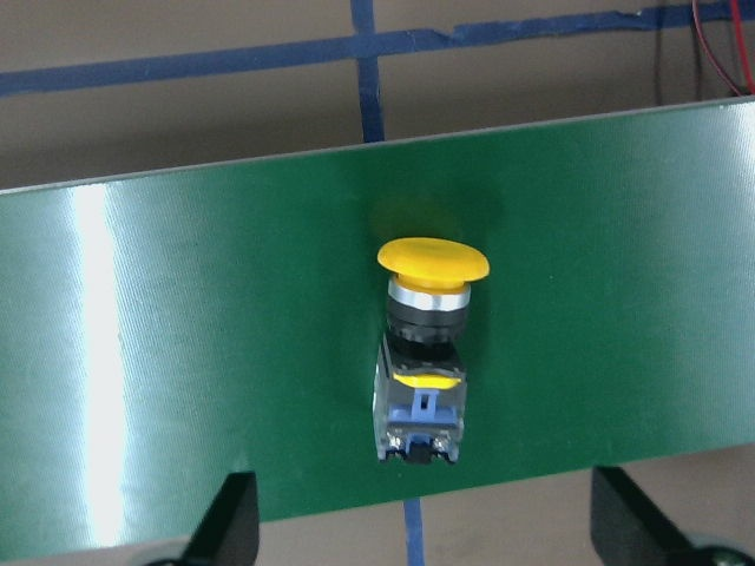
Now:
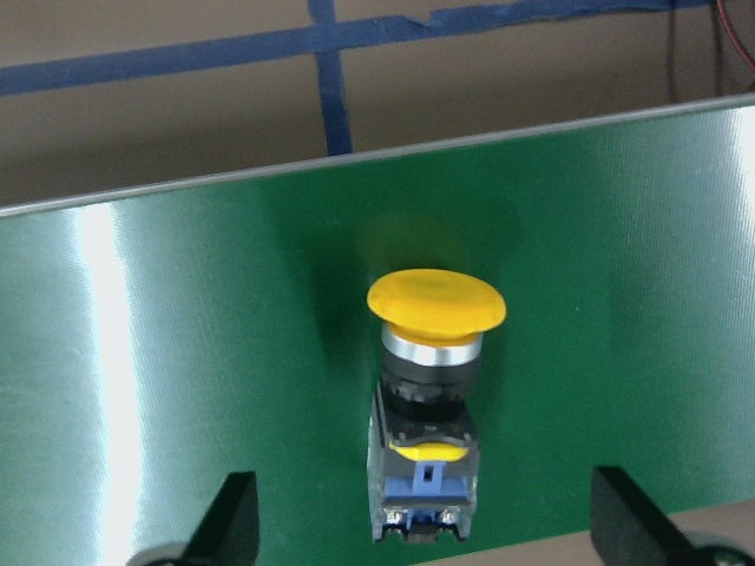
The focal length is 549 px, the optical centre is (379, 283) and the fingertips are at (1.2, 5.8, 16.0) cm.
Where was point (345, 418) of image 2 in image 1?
[355, 366]
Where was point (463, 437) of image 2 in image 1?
[453, 370]
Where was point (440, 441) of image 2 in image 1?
[434, 372]
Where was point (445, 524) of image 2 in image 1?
[437, 451]
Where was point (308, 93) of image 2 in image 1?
[349, 92]
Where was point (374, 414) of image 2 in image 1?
[380, 356]
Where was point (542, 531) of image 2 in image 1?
[521, 471]
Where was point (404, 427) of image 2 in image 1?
[405, 361]
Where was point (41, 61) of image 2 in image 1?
[126, 59]
